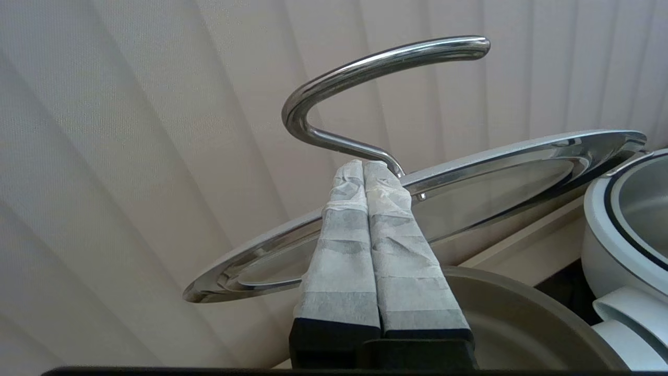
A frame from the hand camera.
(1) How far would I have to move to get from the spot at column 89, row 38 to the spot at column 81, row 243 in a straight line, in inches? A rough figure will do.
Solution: Approximately 7 inches.
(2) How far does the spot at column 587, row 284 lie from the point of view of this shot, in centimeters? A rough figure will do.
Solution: The depth is 43 centimeters.
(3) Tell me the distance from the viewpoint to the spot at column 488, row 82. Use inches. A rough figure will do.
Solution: It's roughly 16 inches from the lens.
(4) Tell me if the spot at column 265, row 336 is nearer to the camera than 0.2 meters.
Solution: no
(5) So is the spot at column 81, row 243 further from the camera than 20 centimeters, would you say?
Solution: yes
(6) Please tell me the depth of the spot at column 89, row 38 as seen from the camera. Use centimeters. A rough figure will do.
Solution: 25 centimeters.
